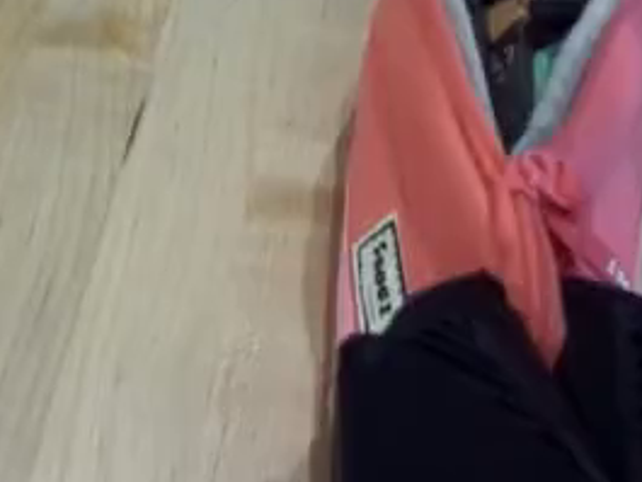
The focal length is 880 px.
1. In this picture, how far from the camera is the pink bag seen at (420, 151)? Tell me briefly.
It's roughly 22 centimetres from the lens.
2. Which object has the greater depth, the spot at (400, 47) or the spot at (163, 265)? Tell me briefly.
The spot at (163, 265) is the farther one.
3. The spot at (10, 27) or the spot at (391, 85), which one's closer? Tell me briefly.
The spot at (391, 85) is in front.
4. Using depth, how far is the pink bag seen at (420, 151) from the spot at (10, 27)? Tell me briefly.
Straight line: 19 centimetres.
5. What is the distance between the camera and the pens seen at (507, 18)? Tell me briefly.
It's 29 centimetres away.
6. How far is the spot at (105, 66) from where the picture was taken? Tell me briefly.
Its depth is about 33 centimetres.
7. Does the spot at (69, 429) sit beyond the 20 centimetres mark from the camera? Write 1 for yes and 0 for no.
1
8. From where this photo was taken, how far away is the spot at (134, 85)? Tell me briefly.
About 32 centimetres.
